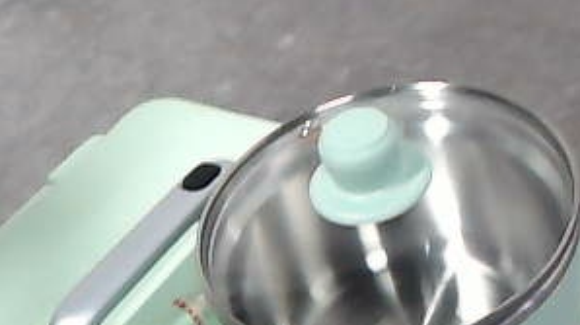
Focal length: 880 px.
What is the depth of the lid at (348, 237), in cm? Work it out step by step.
Physical size ≈ 15.1 cm
Endpoints: (202, 272), (577, 183)
Apparent size = √((577 - 202)² + (272 - 183)²) = 385 px
Distance = focal length × physical size / apparent size = 880 × 15.1 / 385 = 34.5 cm
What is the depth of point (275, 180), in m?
0.38
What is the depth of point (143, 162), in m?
0.52
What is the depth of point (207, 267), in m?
0.36
